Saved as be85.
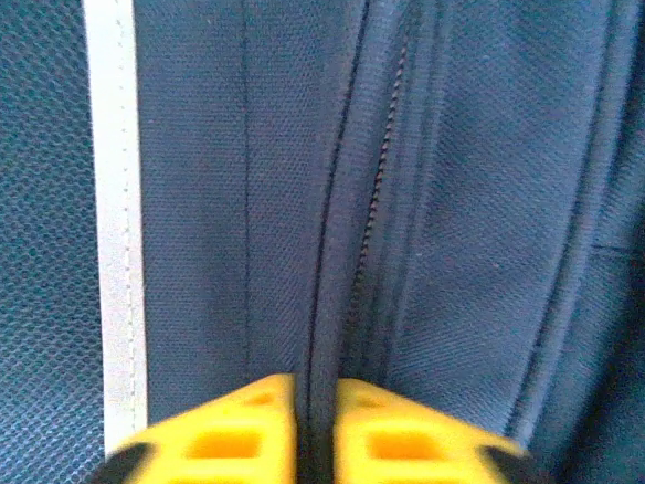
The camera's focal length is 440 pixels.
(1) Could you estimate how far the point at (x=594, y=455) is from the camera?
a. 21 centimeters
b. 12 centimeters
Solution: b
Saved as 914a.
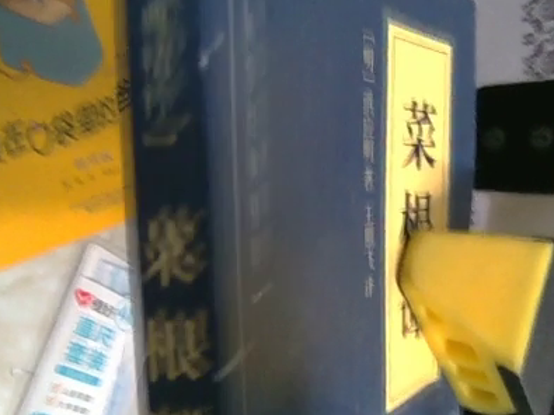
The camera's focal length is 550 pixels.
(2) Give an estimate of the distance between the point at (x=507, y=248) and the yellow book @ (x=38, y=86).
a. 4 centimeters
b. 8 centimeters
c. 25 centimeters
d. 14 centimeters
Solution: c
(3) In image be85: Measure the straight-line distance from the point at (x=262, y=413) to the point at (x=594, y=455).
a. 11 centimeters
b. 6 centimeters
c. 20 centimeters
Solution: a
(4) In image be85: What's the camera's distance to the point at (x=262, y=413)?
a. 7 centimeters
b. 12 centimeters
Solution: a
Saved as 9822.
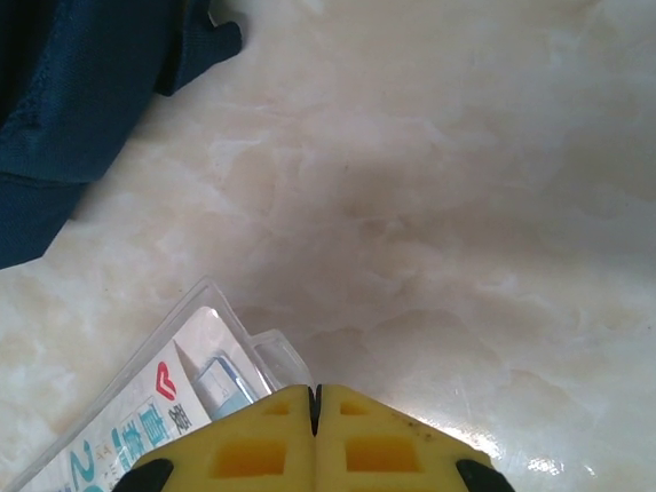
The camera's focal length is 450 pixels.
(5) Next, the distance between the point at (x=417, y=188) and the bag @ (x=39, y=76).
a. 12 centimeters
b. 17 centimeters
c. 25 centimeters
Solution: a
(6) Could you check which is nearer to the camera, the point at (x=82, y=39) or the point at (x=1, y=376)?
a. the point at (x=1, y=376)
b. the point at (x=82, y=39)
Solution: b
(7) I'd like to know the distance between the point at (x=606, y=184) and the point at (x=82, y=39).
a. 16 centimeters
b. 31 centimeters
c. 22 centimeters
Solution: a
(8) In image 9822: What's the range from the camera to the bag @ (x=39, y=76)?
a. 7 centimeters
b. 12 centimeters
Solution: b
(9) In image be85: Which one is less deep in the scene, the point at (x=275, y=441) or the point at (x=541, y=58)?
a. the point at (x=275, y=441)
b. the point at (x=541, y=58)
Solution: a
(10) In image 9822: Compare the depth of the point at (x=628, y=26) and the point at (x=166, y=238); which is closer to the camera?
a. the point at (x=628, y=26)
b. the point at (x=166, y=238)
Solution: a
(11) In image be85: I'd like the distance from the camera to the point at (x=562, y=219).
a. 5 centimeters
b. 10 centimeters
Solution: b
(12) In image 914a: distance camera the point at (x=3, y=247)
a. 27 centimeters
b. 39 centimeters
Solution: a
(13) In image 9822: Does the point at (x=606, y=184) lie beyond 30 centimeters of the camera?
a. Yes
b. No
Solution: b
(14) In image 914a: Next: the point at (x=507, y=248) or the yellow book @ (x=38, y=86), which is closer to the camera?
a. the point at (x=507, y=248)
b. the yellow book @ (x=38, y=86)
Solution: a
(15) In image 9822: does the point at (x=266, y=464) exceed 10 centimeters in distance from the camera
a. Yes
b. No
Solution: b
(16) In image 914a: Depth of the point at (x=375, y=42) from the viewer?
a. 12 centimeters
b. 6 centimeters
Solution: a
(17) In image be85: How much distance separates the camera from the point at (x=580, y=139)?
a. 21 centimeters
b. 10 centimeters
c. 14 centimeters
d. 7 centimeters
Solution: b
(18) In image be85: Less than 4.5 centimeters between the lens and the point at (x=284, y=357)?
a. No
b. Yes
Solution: a
